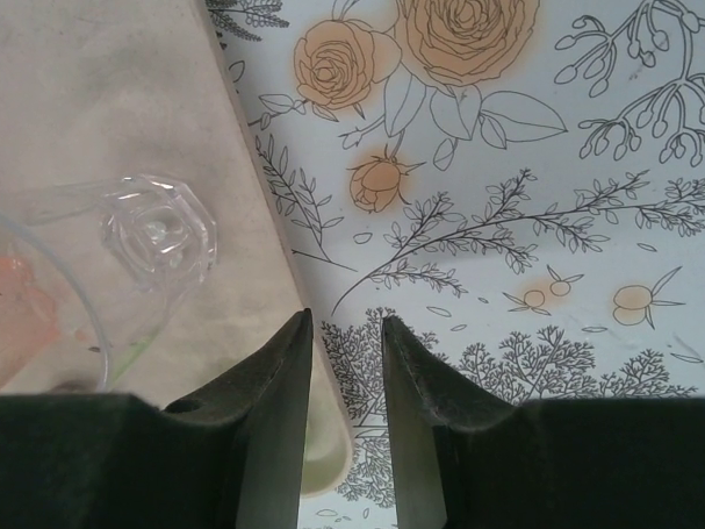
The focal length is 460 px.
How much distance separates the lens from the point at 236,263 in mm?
177

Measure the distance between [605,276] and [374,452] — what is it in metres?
0.121

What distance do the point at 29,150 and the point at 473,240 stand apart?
0.574ft

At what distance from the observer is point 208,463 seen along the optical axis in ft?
0.165

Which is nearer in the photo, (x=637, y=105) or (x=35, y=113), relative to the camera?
(x=637, y=105)

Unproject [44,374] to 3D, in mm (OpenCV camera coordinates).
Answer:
(-149, 53, 218)

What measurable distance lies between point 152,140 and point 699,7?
169mm

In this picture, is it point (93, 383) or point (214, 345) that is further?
point (93, 383)

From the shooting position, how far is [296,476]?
107 millimetres

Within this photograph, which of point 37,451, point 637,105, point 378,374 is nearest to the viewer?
point 37,451

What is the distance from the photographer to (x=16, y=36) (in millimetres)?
162

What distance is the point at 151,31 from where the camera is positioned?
149mm

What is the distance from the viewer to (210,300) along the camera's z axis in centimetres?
18.7

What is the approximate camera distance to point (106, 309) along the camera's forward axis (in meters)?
0.188

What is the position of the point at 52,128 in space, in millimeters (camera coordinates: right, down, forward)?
(-115, -52, 173)

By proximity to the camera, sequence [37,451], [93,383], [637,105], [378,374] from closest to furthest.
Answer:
[37,451] → [637,105] → [378,374] → [93,383]

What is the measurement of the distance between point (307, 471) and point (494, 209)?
144 millimetres

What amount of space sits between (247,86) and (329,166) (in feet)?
0.123

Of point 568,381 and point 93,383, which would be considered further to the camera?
point 93,383

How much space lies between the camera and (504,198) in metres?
0.147

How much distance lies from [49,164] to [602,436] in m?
0.209

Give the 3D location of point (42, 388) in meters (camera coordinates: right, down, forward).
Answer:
(-0.156, 0.062, 0.226)

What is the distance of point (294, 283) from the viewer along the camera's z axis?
17.3 centimetres
